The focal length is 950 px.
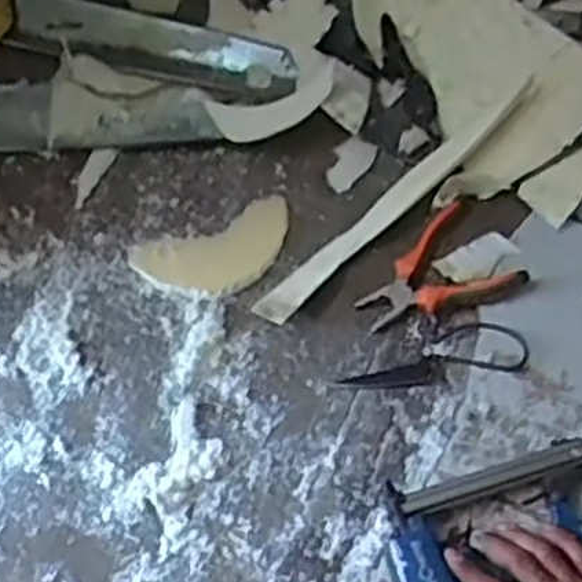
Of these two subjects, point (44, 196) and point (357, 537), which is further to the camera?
point (44, 196)

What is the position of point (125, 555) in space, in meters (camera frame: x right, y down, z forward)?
(-0.143, 0.228, 0.806)

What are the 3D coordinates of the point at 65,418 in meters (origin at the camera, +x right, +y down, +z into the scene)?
(-0.204, 0.116, 0.854)

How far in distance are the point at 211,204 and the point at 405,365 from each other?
25.1 cm

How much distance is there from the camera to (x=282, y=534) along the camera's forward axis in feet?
2.689

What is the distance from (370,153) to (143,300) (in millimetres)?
281

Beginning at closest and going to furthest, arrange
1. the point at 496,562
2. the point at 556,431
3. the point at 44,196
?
1. the point at 496,562
2. the point at 556,431
3. the point at 44,196

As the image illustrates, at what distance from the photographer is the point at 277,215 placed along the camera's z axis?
0.943 m

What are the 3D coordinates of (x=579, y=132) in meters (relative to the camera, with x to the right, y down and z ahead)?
(0.304, -0.166, 1.006)

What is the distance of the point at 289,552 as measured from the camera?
0.813 m

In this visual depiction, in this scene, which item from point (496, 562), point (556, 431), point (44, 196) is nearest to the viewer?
point (496, 562)

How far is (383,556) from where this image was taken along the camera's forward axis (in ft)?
2.642

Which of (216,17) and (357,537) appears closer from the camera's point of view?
(357,537)

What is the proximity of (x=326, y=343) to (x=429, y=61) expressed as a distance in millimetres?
332

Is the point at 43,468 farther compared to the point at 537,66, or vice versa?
the point at 537,66

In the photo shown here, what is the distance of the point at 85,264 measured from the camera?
920 mm

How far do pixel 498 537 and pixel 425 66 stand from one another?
50.5 cm

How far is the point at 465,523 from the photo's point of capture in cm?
81.5

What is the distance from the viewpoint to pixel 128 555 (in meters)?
0.806

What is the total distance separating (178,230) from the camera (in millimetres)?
938

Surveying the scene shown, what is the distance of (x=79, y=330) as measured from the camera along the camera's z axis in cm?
89.3

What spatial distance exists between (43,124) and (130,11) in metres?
0.151

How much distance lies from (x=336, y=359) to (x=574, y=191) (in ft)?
0.998
